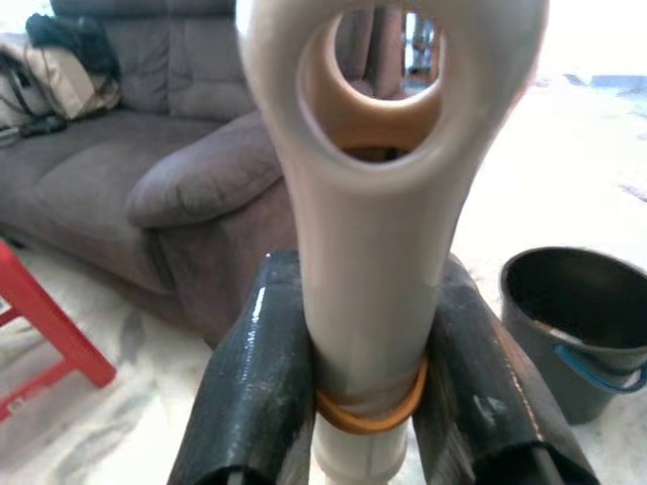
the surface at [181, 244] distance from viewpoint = 79.1 cm
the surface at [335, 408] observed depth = 6.9 cm
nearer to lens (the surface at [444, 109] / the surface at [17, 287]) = The surface at [444, 109]
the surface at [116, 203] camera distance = 88.0 cm
